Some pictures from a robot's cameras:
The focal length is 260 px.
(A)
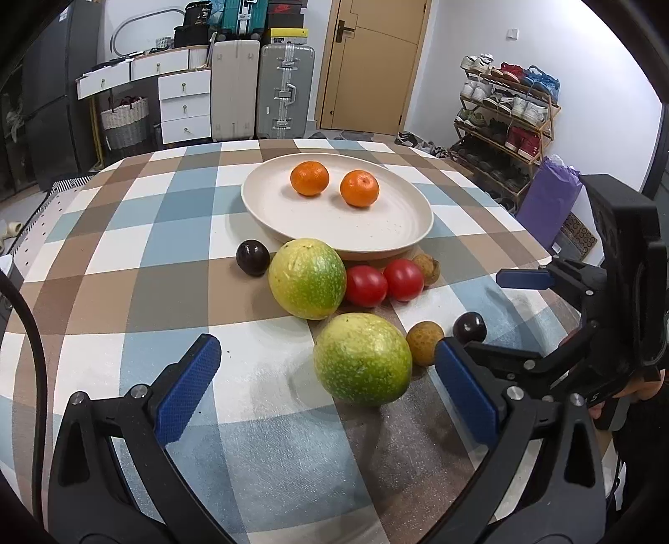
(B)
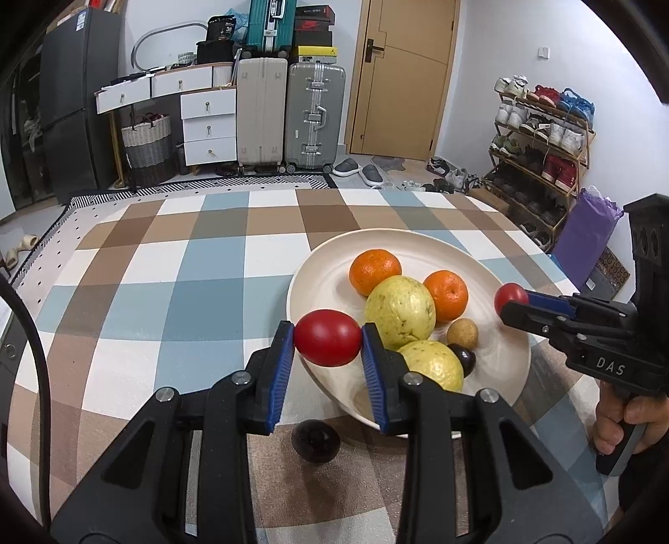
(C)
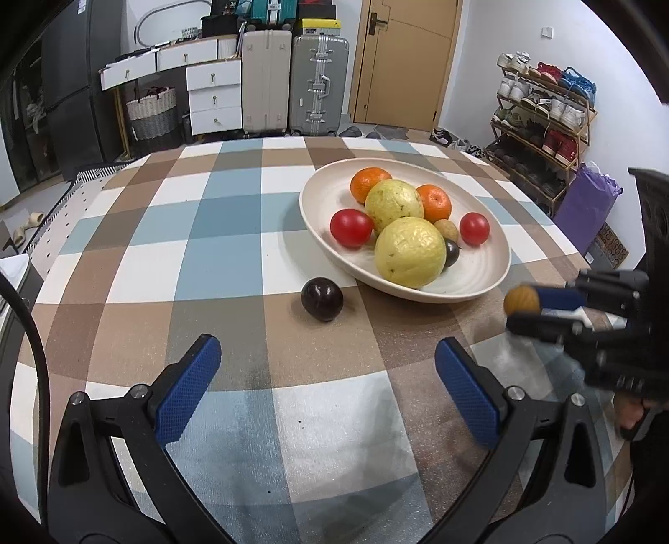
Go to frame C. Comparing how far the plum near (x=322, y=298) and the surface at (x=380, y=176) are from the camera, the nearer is the plum near (x=322, y=298).
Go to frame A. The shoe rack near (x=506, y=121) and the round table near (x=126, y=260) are 211 centimeters apart.
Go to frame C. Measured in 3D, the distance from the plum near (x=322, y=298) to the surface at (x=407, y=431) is 10 centimeters.
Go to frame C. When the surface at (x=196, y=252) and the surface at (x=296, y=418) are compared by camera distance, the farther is the surface at (x=196, y=252).
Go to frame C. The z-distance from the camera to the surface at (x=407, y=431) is 13 centimeters.
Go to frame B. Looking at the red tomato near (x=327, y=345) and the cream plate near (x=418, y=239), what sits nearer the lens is the red tomato.
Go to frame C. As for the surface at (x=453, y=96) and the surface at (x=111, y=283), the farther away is the surface at (x=453, y=96).
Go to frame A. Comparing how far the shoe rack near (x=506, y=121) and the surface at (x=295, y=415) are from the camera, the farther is the shoe rack near (x=506, y=121).
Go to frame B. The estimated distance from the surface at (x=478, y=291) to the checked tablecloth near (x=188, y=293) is 29 centimeters.
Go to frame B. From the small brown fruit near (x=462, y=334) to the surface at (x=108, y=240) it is 44 centimeters.
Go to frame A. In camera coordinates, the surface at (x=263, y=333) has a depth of 18 centimeters.
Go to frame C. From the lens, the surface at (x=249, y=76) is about 130 centimeters away.
